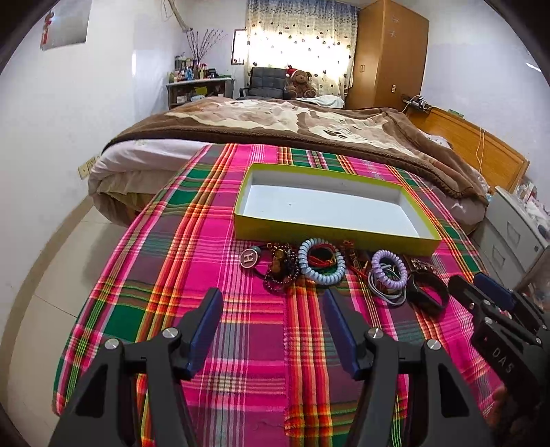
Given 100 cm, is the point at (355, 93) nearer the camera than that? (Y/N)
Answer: N
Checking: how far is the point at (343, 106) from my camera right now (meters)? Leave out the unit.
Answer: 2.086
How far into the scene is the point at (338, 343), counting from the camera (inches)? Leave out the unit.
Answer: 3.4
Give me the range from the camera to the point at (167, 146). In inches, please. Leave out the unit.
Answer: 21.8
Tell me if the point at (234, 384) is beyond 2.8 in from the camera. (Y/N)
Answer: Y
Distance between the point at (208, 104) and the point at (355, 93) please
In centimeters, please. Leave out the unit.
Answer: 181.3
